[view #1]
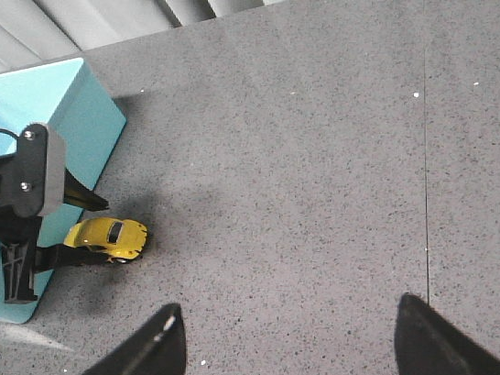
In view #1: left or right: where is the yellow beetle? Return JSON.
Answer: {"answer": "left"}
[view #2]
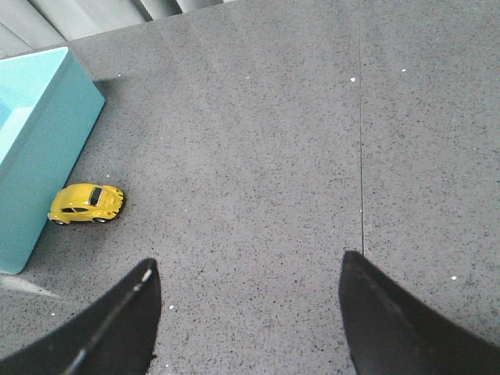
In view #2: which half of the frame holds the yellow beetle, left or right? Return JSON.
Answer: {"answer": "left"}
